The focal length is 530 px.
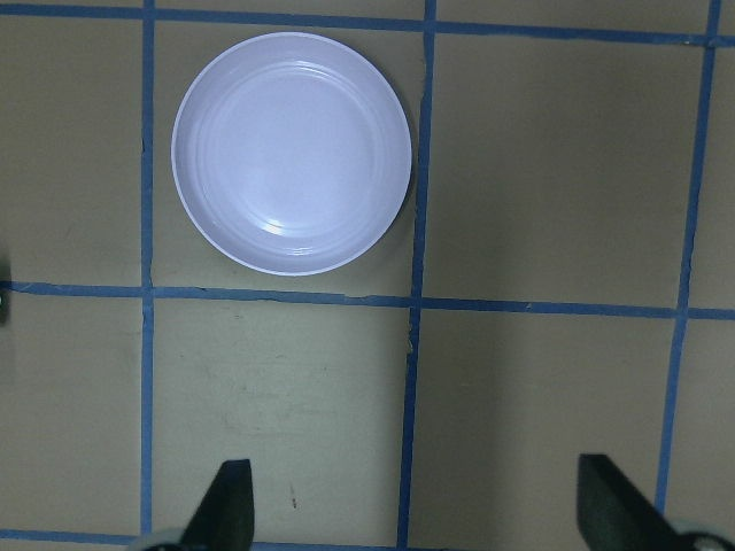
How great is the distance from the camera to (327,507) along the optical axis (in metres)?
0.505

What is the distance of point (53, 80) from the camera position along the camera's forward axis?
46.5cm

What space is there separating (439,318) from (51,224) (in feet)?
1.182

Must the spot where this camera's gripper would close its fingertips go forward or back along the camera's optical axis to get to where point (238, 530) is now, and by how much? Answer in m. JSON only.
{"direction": "back", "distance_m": 0.026}

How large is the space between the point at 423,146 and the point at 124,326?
31.6cm

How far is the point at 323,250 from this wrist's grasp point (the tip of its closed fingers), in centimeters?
32.2

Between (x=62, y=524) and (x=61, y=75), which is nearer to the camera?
(x=61, y=75)

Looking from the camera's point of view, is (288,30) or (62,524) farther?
(62,524)

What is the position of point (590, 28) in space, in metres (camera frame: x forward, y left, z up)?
(0.461, -0.191, 0.217)

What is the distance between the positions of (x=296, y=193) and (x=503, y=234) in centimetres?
18.8

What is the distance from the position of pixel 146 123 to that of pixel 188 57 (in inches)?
2.69

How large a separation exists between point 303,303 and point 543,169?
24.6 centimetres

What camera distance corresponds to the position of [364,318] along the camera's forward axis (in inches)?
19.16

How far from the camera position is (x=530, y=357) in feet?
1.608

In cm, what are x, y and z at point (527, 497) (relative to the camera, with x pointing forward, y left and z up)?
(50.4, -14.9, -20.8)

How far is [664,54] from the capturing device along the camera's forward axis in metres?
0.463

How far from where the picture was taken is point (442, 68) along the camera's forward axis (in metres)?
0.464

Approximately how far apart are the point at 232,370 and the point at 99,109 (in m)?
0.260

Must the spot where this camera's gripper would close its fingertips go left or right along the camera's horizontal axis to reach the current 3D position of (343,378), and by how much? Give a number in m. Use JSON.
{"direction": "left", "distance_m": 0.037}

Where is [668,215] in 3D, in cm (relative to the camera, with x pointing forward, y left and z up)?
(47.7, -26.7, 5.6)

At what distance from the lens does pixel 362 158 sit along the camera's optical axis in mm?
464

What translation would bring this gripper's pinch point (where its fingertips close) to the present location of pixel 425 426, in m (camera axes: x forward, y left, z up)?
(0.337, -0.039, -0.082)

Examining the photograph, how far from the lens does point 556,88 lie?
466mm

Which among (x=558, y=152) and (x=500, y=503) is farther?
(x=500, y=503)

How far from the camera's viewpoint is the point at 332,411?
0.496m
